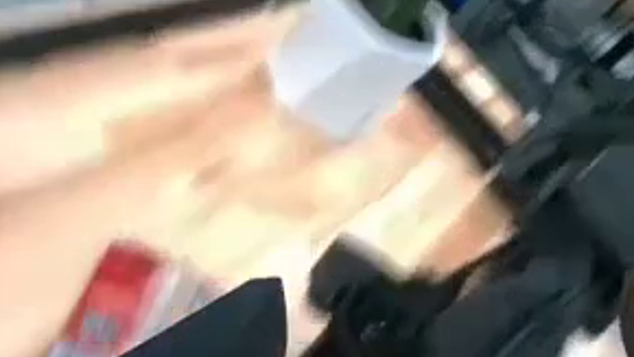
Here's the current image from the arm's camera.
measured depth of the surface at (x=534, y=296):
35 cm
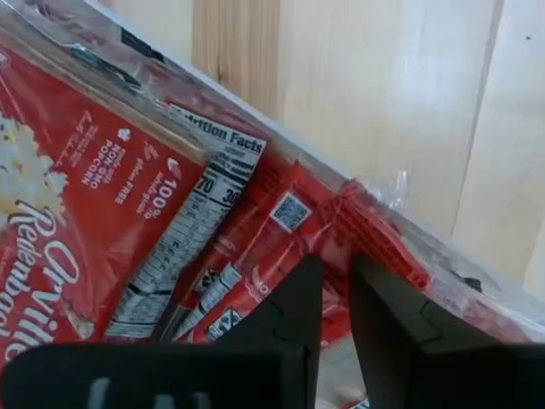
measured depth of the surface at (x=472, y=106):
15 cm
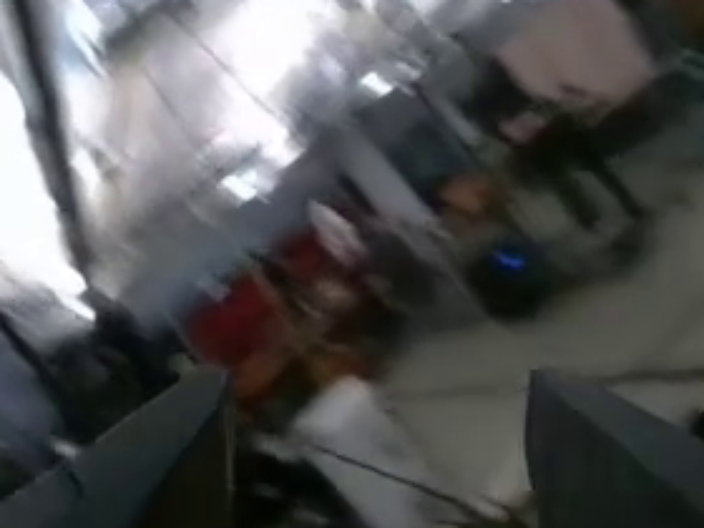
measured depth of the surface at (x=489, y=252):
445 cm
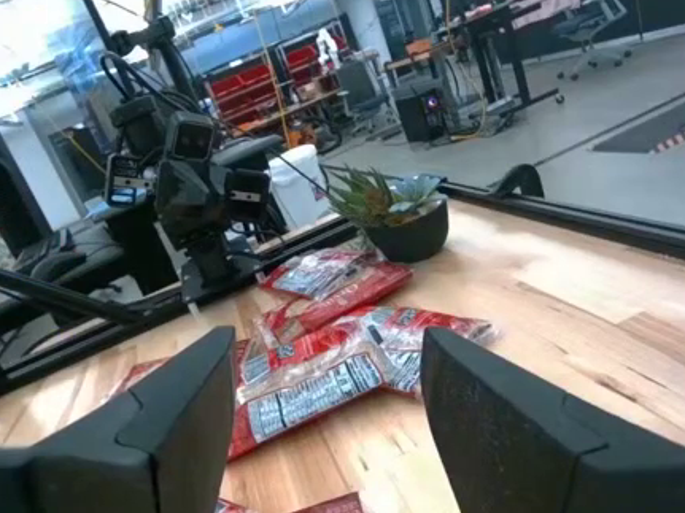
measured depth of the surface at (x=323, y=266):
63 cm
